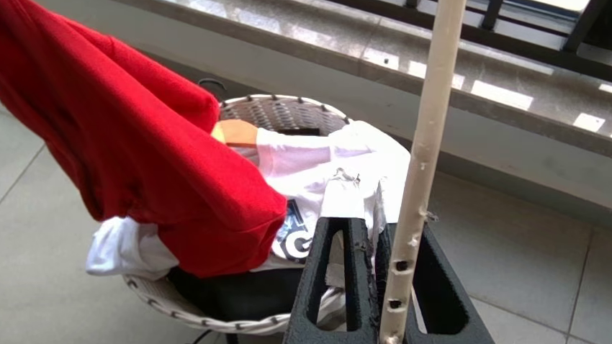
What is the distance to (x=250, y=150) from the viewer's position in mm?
679

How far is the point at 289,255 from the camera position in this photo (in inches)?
23.23

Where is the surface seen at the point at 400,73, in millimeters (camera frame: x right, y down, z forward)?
(158, -164, 790)

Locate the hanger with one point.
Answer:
(431, 111)

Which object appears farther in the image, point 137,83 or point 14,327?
point 14,327

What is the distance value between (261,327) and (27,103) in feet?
1.09

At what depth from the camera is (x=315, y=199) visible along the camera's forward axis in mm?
628

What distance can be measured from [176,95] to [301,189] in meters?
0.23

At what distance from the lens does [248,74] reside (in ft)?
3.35

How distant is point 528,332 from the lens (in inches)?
32.49

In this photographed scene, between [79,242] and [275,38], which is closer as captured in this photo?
[275,38]

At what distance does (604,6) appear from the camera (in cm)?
65.5

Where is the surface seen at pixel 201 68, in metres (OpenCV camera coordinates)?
(-0.235, -0.232, 1.091)

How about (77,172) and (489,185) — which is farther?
(489,185)

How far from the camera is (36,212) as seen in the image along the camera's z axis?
3.452 ft

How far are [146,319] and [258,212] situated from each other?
1.728 ft

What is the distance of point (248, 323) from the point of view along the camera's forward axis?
0.56m

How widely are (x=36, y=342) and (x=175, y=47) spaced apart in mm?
665
